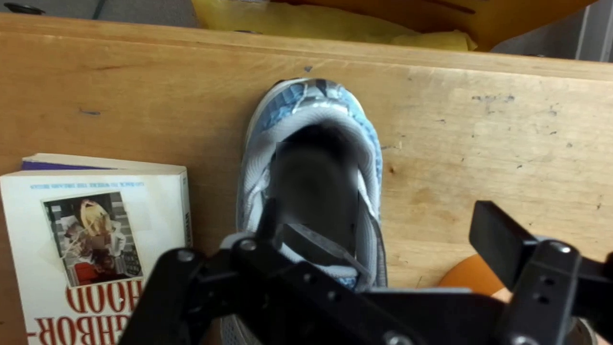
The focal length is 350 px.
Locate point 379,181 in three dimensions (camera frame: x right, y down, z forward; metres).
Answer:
(0.035, 0.004, 0.176)

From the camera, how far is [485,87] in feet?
0.82

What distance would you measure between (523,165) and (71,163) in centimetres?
31.4

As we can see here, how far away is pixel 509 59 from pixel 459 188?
9.8 cm

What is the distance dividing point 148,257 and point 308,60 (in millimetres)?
166

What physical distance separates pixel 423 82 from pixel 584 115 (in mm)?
121

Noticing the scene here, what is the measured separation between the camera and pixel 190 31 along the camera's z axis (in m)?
0.24

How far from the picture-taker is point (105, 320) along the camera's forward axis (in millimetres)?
225

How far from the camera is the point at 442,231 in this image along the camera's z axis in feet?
0.88

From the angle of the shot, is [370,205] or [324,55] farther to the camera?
[324,55]

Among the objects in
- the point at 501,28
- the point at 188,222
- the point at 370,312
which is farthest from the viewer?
the point at 501,28

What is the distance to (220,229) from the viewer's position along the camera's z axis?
264 mm

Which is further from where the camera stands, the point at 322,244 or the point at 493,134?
the point at 493,134

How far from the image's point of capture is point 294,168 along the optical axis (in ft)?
0.67

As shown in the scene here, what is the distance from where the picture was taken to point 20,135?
9.77 inches

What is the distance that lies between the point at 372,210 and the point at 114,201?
15.4 centimetres

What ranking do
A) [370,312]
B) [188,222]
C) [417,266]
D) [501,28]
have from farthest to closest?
[501,28]
[417,266]
[188,222]
[370,312]

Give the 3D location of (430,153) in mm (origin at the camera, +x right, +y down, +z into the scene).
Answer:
(88, -15, 257)

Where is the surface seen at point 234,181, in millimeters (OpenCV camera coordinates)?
(-55, 6, 258)

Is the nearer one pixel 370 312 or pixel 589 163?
pixel 370 312

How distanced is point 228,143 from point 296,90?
9.7 cm

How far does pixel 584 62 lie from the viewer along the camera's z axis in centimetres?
25.4

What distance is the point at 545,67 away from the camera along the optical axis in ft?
0.82
